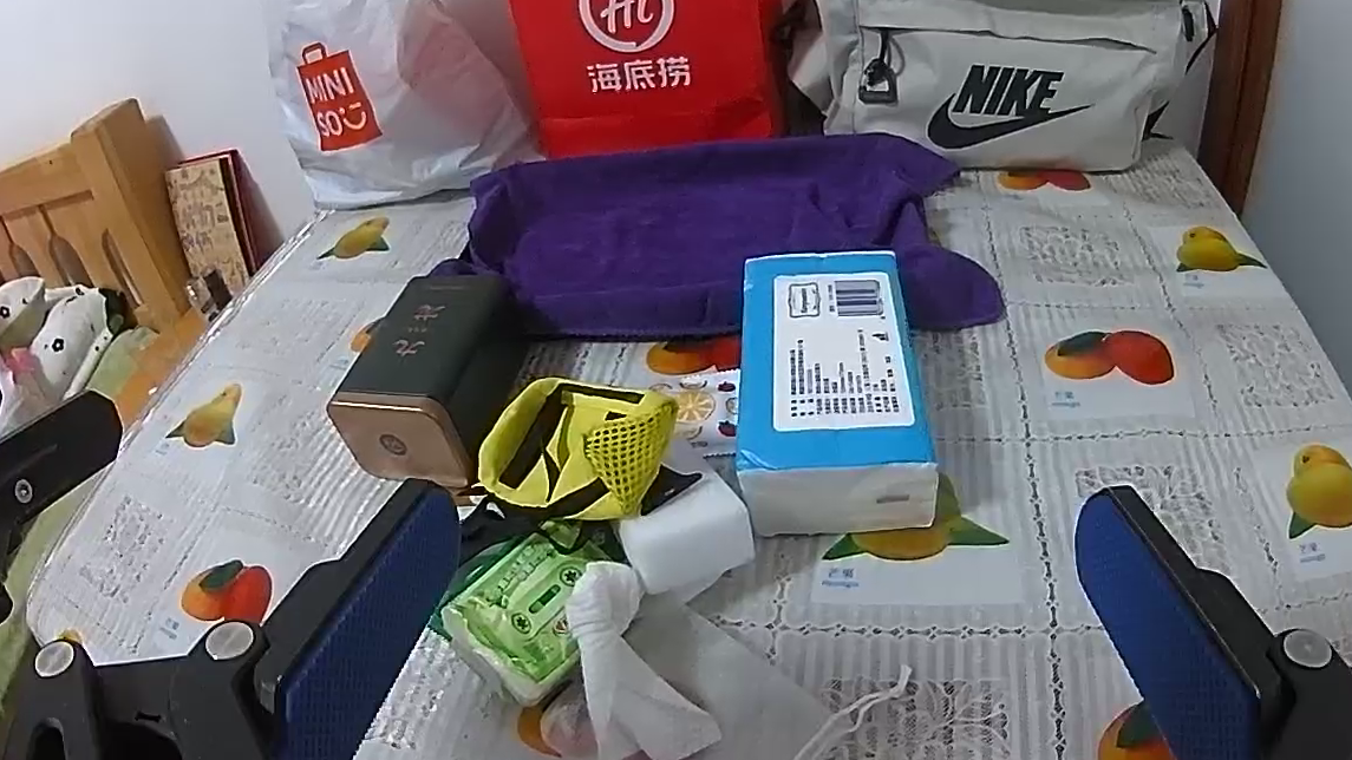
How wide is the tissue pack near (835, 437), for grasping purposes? Approximately 85 millimetres.
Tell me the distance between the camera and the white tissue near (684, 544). Approximately 286 millimetres.
